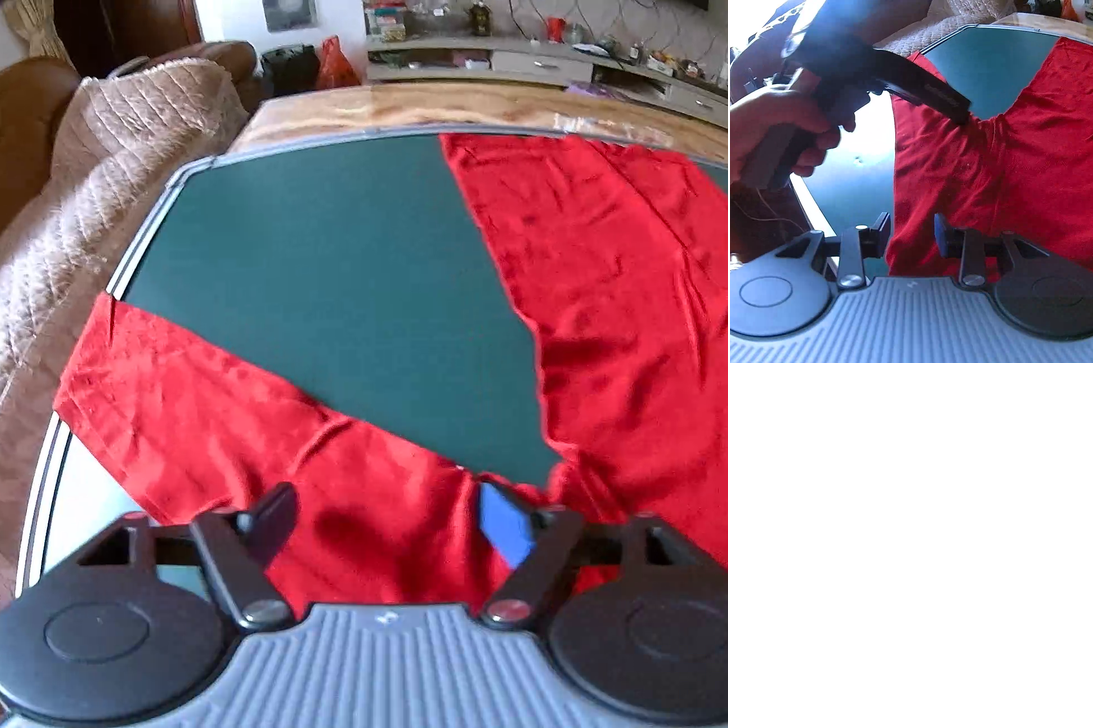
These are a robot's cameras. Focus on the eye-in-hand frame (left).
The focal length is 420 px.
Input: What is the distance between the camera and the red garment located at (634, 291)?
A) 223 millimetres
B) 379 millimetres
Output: A)
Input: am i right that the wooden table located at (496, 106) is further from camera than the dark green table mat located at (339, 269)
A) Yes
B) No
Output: A)
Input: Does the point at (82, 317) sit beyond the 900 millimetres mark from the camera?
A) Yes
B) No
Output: B)
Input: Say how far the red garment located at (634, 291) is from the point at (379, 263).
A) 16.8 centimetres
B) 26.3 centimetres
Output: A)
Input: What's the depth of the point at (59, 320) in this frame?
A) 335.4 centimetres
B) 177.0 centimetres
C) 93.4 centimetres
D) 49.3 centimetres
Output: D)
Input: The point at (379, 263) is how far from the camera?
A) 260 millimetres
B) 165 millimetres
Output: A)
